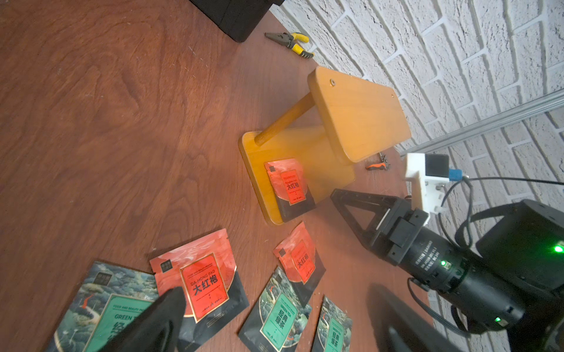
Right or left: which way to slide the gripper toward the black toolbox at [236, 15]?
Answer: left
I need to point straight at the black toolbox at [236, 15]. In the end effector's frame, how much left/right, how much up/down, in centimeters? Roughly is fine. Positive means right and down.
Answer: (-7, -17)
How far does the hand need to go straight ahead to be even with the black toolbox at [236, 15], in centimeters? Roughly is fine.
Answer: 32
